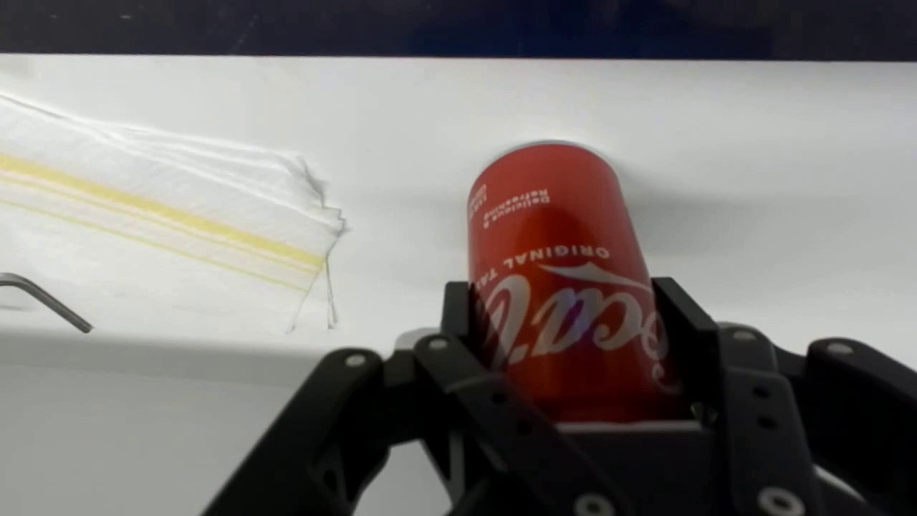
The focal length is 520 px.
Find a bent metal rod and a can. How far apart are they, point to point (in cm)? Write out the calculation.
Bent metal rod: at (47, 301), depth ≈ 33.1 cm
Can: at (551, 200), depth ≈ 15.9 cm
Gap in the image plane ≈ 29.3 cm
Depth gap = 33.1 - 15.9 = 17.2 cm
Distance = √(gap in the image plane² + depth gap²) = √(29.3² + 17.2²) = 34.0 cm
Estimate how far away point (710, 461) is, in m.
0.087
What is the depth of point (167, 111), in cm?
18.7
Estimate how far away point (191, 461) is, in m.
0.389
